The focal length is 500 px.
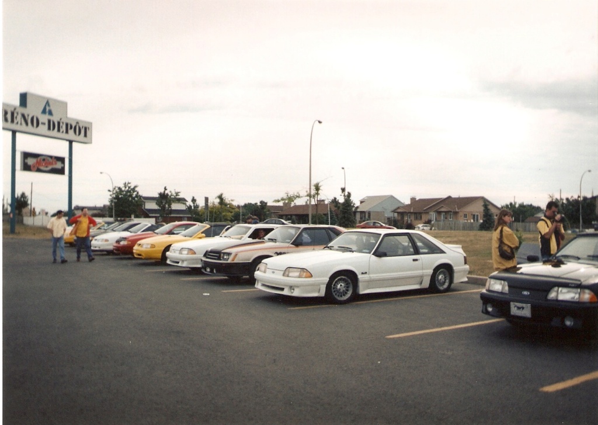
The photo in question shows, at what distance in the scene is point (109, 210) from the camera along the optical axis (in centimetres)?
6394

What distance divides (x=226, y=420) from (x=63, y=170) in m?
30.0

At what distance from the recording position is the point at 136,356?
5242 millimetres

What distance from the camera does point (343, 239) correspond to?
9797mm

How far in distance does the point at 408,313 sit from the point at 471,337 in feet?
5.40

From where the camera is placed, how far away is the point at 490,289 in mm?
6355

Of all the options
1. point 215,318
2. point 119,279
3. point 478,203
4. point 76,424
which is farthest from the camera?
point 478,203

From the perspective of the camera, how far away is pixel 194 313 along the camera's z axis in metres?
7.68

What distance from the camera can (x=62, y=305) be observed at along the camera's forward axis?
8125mm

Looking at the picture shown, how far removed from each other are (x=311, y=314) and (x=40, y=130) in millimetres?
21986

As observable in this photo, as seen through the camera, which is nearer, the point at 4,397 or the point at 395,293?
the point at 4,397

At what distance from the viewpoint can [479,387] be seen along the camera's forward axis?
4.38 meters

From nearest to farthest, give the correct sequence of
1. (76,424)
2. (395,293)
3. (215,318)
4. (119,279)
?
(76,424) < (215,318) < (395,293) < (119,279)

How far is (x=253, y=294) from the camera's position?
9.66 m

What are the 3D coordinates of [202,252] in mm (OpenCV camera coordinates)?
(-2480, 1025, 12984)

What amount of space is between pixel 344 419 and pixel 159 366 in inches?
80.9

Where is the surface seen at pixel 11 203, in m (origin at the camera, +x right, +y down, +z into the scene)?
(-9.86, -0.32, 17.28)

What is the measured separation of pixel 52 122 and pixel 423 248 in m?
22.0

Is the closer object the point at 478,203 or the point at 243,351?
the point at 243,351

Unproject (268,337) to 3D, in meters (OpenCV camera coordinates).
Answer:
(-0.37, 1.53, 6.15)

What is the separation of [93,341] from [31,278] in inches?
266

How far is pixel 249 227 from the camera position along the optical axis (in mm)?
13656

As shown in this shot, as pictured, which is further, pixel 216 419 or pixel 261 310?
pixel 261 310
